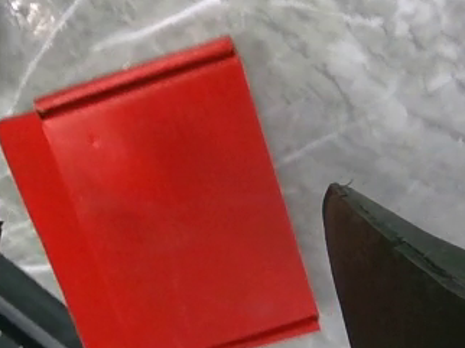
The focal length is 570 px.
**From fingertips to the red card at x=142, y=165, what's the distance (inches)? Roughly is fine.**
3 in.

